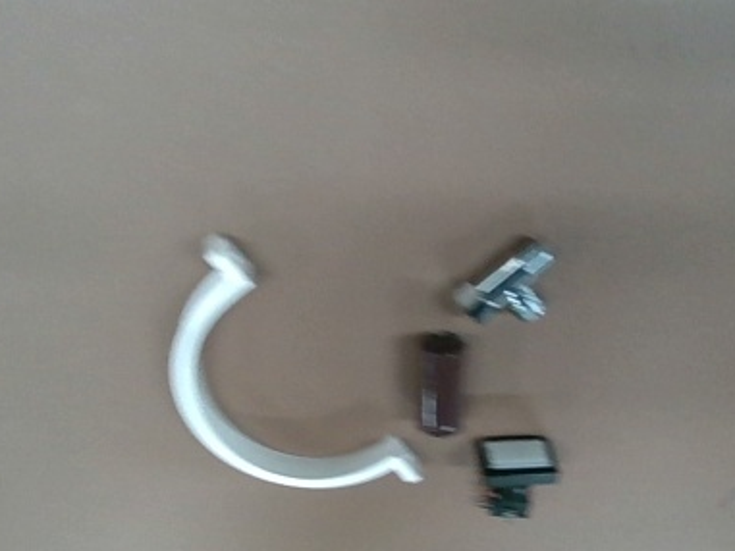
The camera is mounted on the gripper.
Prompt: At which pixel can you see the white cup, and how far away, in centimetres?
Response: No white cup in view, so I can't say.

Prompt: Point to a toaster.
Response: I can't spot any toaster.

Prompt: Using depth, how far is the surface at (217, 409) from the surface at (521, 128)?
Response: about 25.4cm

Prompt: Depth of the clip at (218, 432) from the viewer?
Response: about 47.1cm

